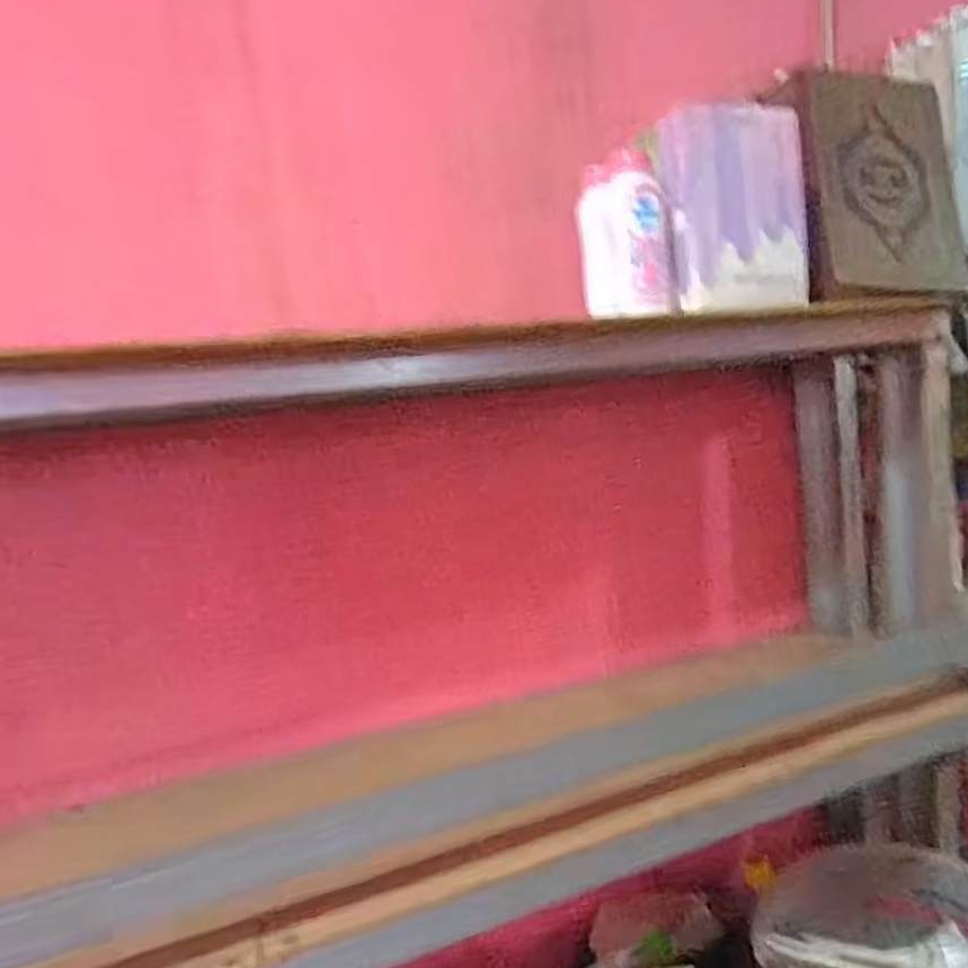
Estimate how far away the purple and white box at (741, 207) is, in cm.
60.7
